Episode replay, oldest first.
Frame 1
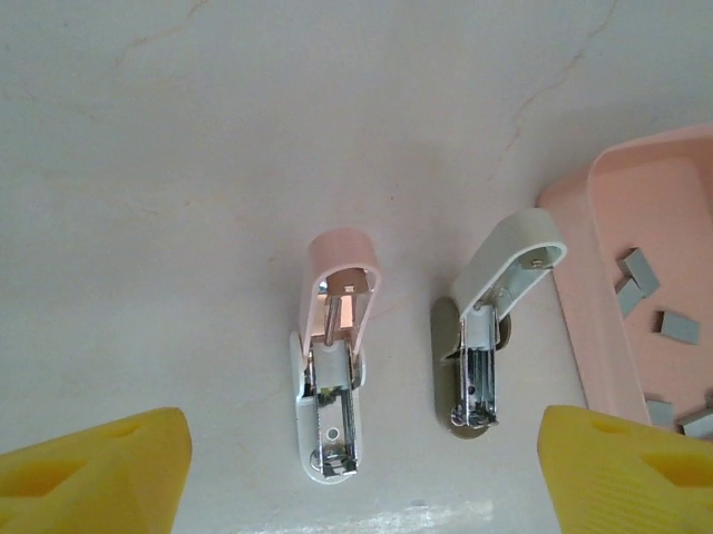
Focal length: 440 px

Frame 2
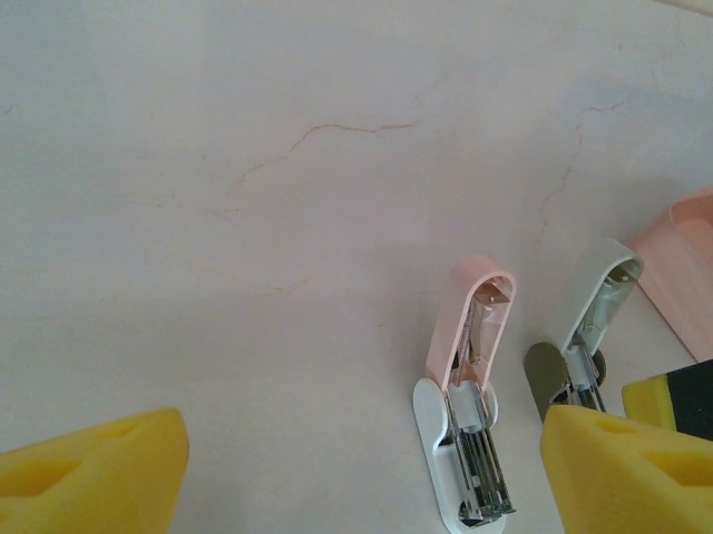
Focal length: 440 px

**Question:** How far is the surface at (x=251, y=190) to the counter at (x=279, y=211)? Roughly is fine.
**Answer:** The vector from the surface at (x=251, y=190) to the counter at (x=279, y=211) has a length of 2 centimetres.

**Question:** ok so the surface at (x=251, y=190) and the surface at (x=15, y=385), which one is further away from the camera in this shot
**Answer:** Of the surface at (x=251, y=190) and the surface at (x=15, y=385), the camera is farther from the surface at (x=251, y=190).

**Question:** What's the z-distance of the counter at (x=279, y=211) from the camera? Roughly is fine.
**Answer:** From where the picture was taken, the counter at (x=279, y=211) is about 23 centimetres away.

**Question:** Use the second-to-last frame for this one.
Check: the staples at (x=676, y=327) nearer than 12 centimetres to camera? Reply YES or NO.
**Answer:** NO.

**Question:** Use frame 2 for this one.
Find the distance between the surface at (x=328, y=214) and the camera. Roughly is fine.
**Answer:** Looking through the camera, the surface at (x=328, y=214) is about 24 centimetres away.

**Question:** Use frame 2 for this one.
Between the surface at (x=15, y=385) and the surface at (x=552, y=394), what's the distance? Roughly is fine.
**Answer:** Going straight from the surface at (x=15, y=385) to the surface at (x=552, y=394) covers 22 centimetres.

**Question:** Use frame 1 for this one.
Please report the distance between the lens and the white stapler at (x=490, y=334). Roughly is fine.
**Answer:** The z-distance from the camera to the white stapler at (x=490, y=334) is 19 centimetres.

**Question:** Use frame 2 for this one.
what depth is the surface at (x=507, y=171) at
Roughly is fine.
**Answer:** The surface at (x=507, y=171) sits 30 centimetres from the camera.

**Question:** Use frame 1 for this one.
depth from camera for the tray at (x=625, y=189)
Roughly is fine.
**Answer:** Looking through the camera, the tray at (x=625, y=189) is about 24 centimetres away.

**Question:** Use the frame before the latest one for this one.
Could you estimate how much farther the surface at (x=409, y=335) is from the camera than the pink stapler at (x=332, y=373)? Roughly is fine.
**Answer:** Subtracting the depth of the pink stapler at (x=332, y=373) from that of the surface at (x=409, y=335) gives 3 centimetres.

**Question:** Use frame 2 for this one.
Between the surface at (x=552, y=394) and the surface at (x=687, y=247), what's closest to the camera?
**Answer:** Comparing the surface at (x=552, y=394) with the surface at (x=687, y=247), the nearer to the camera is the surface at (x=552, y=394).

